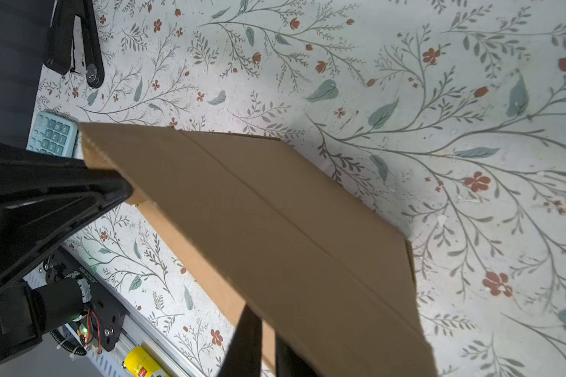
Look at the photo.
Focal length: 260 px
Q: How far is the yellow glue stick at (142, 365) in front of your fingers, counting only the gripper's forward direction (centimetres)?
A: 13.1 centimetres.
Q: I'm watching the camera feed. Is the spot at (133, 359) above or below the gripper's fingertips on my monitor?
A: Below.
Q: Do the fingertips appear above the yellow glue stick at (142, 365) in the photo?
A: Yes.
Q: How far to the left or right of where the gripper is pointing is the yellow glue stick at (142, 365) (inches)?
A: Left 6.5 inches.
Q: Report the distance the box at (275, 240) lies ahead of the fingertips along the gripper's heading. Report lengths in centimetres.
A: 1.4 centimetres.
